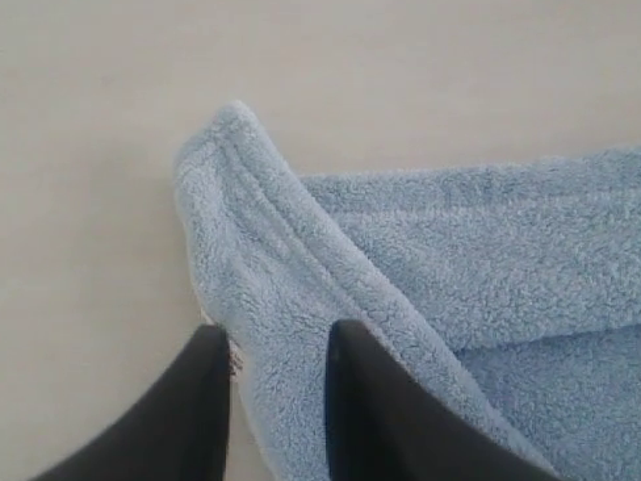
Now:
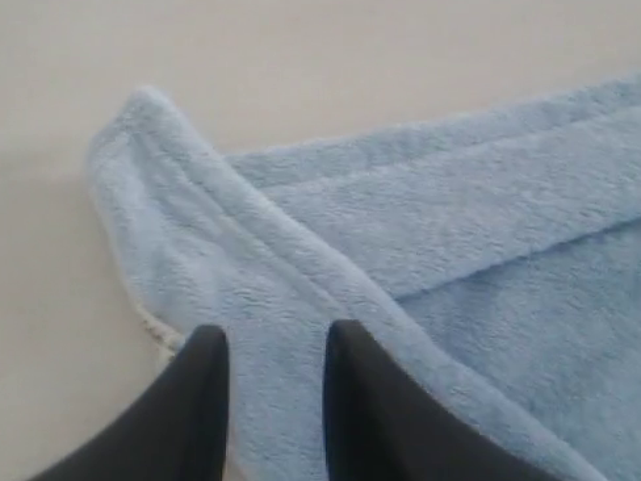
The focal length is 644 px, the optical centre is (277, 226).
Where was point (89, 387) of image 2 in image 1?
hidden
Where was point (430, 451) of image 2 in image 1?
on the gripper
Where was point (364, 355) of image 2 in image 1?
on the gripper
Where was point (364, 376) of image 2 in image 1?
on the gripper
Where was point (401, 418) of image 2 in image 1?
on the gripper
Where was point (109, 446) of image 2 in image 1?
on the gripper
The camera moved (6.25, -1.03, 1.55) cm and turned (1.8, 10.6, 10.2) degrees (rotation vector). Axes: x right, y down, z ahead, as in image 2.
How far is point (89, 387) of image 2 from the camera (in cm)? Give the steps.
Same point in image 1: hidden, so can't triangulate
Depth ≈ 26.8 cm
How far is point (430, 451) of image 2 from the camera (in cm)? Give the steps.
Same point in image 1: it moves with the camera, so can't triangulate
Depth ≈ 7.3 cm
